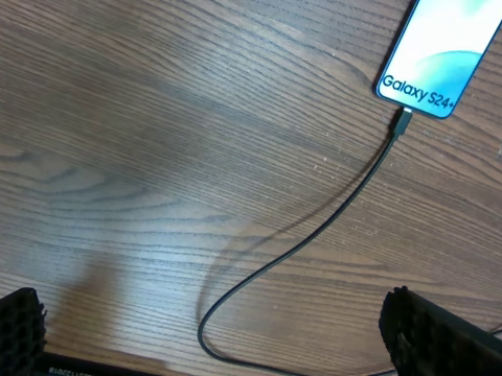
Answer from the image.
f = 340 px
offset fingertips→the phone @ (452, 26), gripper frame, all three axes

right by 0.193m, up by 0.070m, forward by 0.221m

